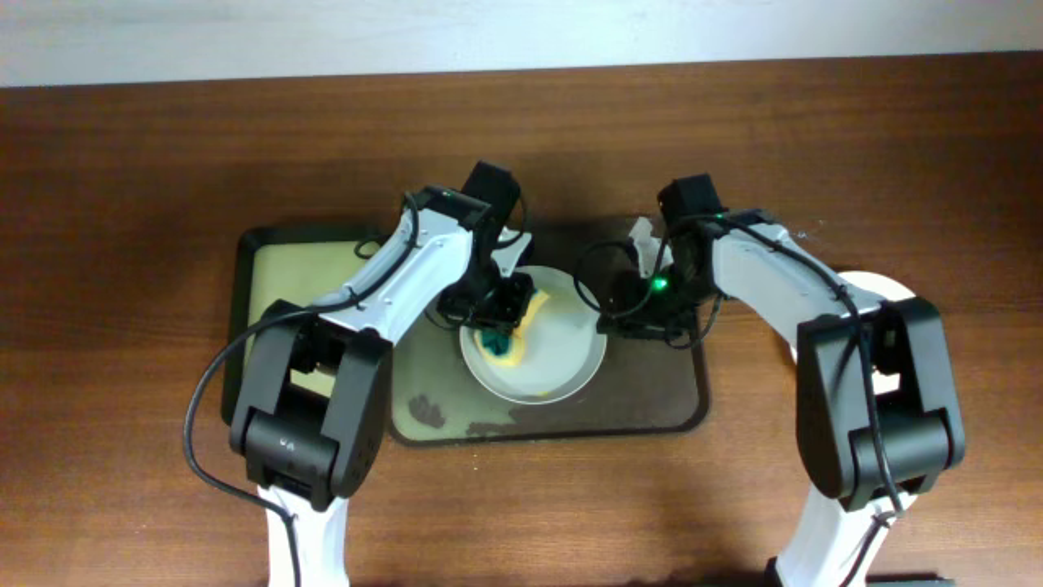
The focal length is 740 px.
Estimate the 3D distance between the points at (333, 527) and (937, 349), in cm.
46.9
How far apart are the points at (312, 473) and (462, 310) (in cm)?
34.5
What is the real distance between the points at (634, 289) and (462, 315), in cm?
19.6
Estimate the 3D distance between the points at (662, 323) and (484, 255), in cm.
25.1
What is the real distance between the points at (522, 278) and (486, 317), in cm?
6.0
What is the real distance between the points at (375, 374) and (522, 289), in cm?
35.1
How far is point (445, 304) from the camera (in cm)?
84.3
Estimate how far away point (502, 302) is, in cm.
82.0
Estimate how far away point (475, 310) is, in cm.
81.0
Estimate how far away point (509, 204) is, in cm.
77.8
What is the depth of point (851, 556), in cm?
59.3
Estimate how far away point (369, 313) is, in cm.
53.1
